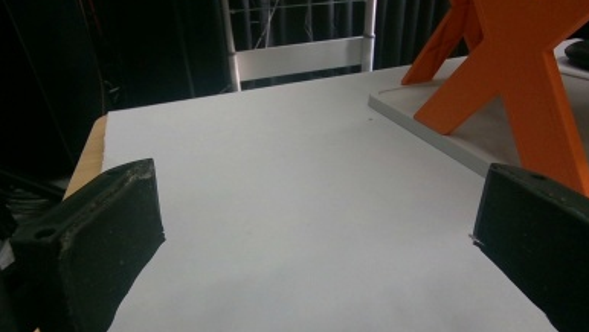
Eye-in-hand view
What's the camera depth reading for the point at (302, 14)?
Approx. 2.41 meters.
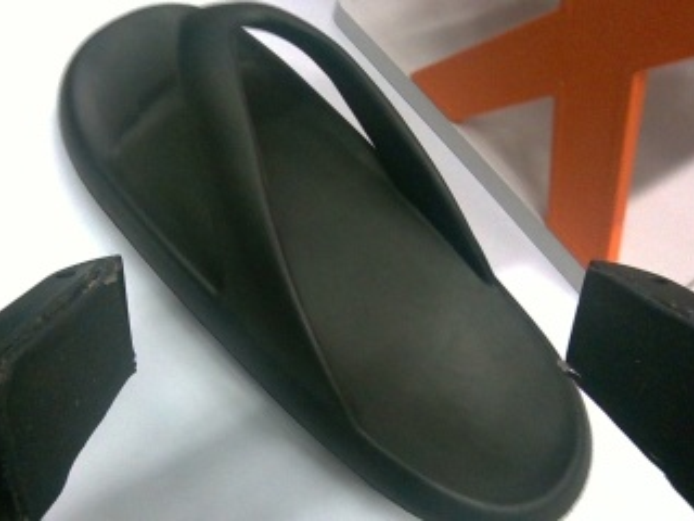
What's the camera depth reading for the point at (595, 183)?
Approx. 0.20 meters.
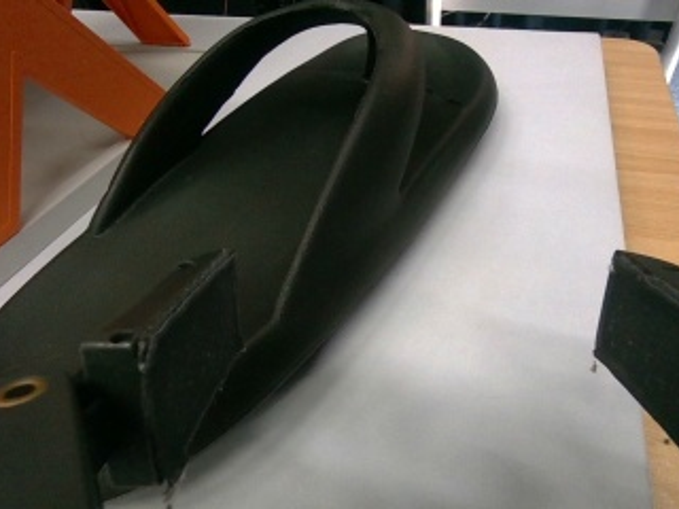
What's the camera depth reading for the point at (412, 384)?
Approx. 0.14 meters.
